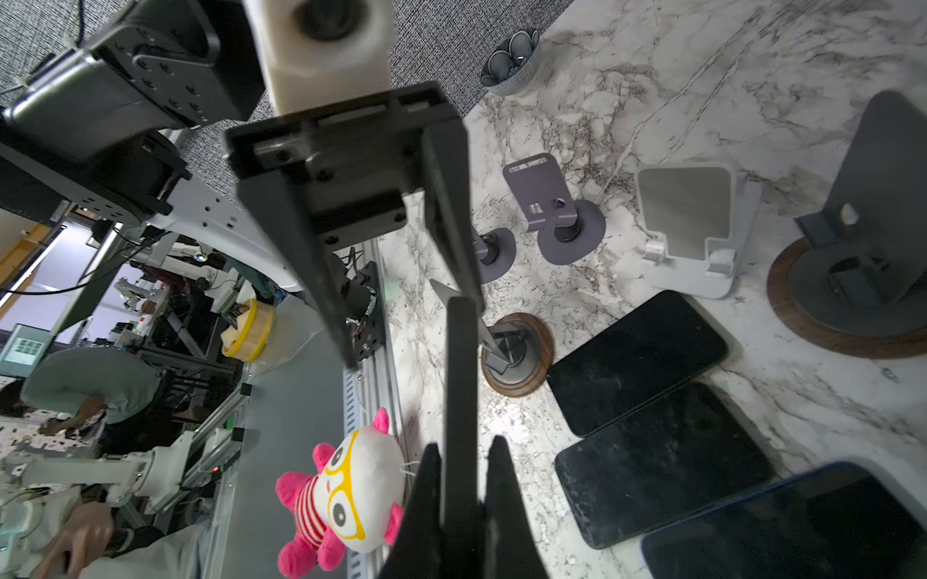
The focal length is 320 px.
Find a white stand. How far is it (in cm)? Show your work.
Location: (690, 276)
Opposite edges: (646, 230), (749, 230)
Span in the image = 749 − 646 = 103 px
Actual span ≈ 8.6 cm
Depth = focal length × actual span ÷ span in the image = 320 × 8.6 ÷ 103 = 26.7 cm
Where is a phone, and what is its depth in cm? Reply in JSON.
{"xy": [661, 344], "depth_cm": 28.6}
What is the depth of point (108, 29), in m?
0.184
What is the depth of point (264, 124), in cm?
13.6
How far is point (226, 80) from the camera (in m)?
0.183
